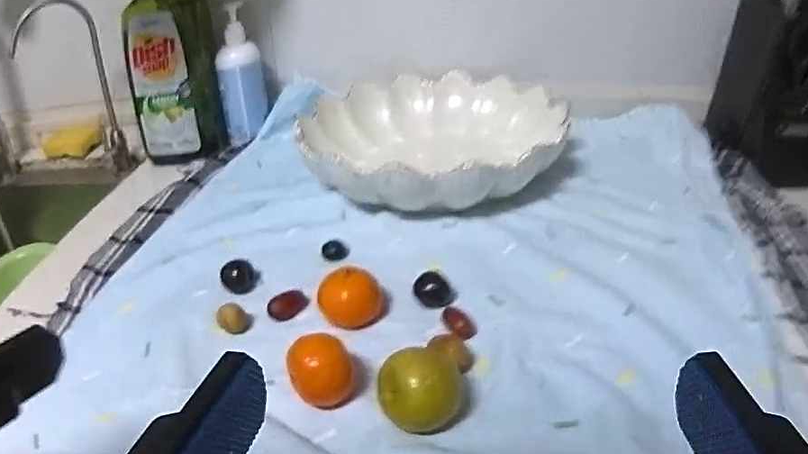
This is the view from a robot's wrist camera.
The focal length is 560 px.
### How wide does the green fruit at (420,383) measure (m)?
About 0.05 m.

### How far do you reckon the green fruit at (420,383) is from the bowl at (455,142) (m)?
About 0.40 m apart.

### Guess how far the orange fruit at (320,366) is from the lens. (in m)
Estimated at 0.30 m.

